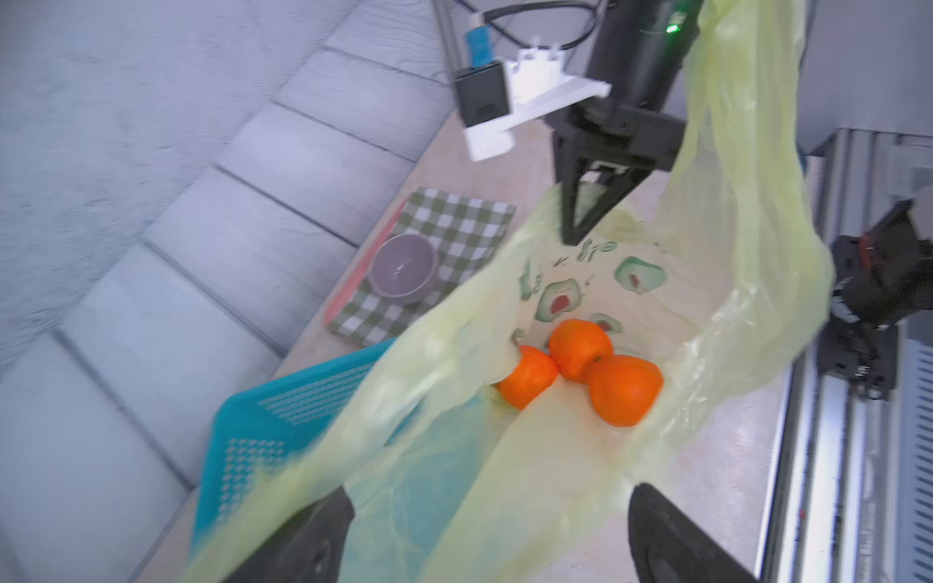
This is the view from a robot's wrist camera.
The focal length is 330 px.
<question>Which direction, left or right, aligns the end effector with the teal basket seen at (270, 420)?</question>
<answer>left</answer>
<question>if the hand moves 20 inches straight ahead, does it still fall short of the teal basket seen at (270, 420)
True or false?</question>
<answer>false</answer>
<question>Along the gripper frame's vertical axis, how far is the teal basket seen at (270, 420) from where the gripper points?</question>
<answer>down 9.1 inches</answer>
